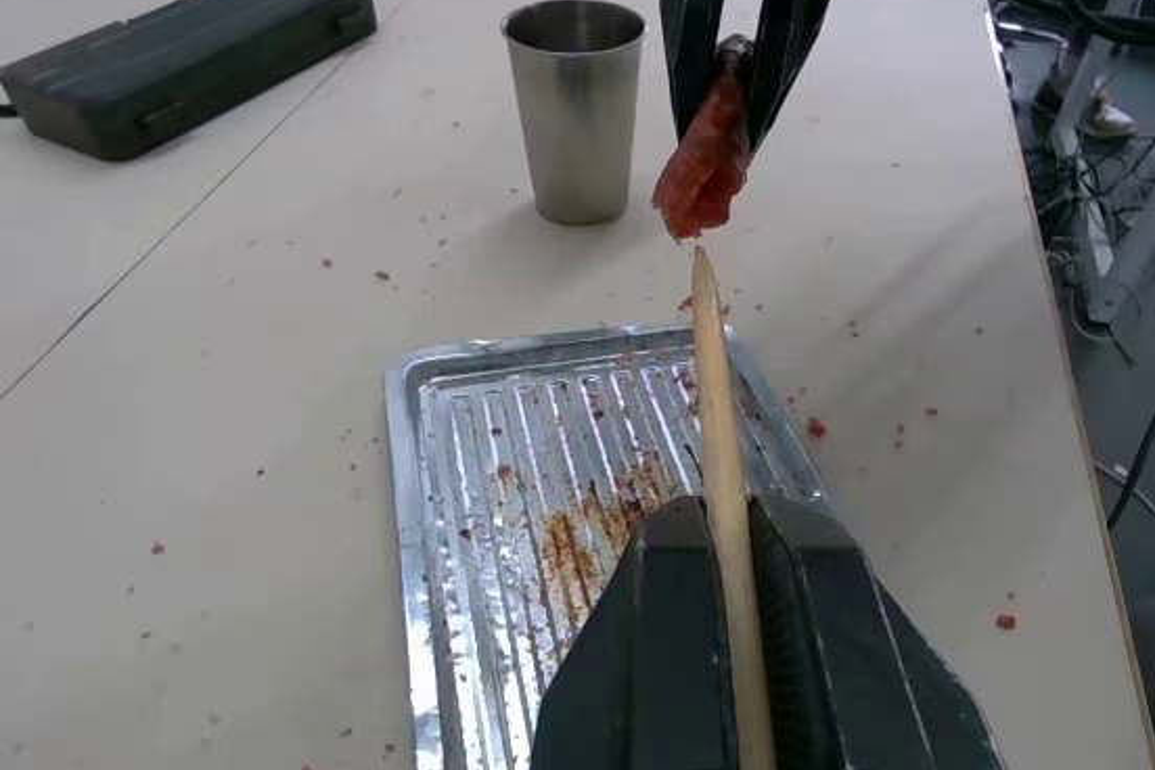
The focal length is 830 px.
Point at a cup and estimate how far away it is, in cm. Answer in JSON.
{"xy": [578, 193], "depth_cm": 37.6}
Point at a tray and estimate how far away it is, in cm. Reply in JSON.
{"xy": [540, 444], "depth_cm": 29.2}
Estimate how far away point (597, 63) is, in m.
0.33
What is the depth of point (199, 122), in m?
0.45
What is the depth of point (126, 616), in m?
0.25
